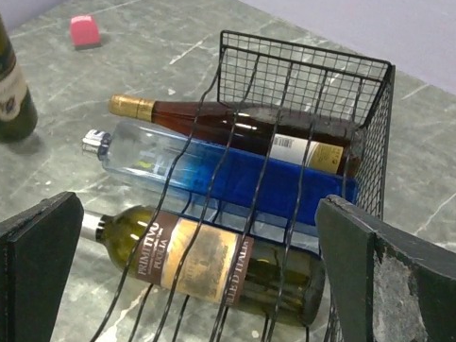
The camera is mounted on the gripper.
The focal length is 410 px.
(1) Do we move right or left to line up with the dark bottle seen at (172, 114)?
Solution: Left.
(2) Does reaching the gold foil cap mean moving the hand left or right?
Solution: Left.
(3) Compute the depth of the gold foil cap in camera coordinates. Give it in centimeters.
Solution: 53.6cm.
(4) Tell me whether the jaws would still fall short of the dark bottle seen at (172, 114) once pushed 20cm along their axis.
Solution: Yep.
